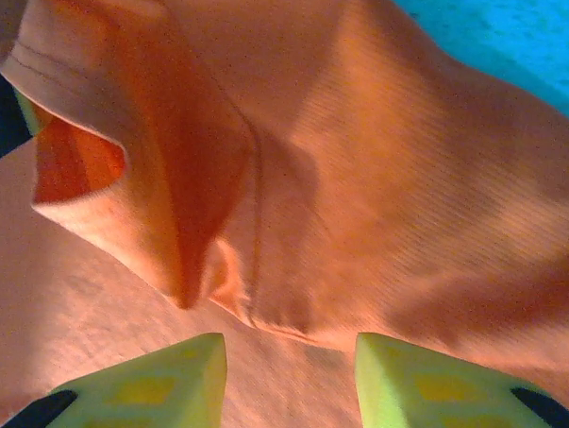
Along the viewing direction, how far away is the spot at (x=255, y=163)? 15.2 centimetres
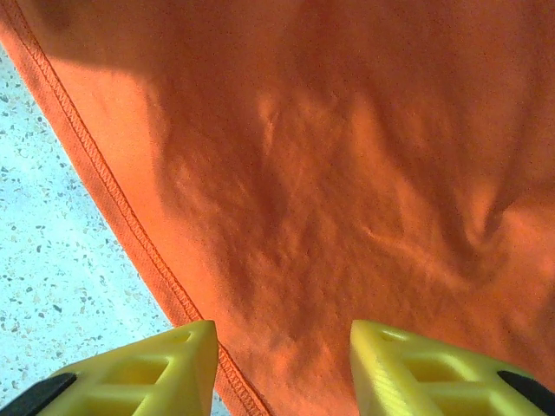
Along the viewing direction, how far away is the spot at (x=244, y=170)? 18.7 centimetres
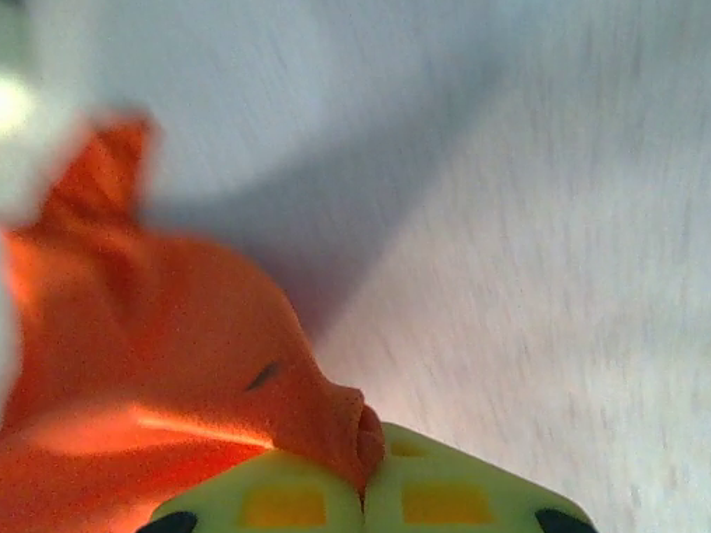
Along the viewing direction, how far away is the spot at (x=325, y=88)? 34.6 centimetres
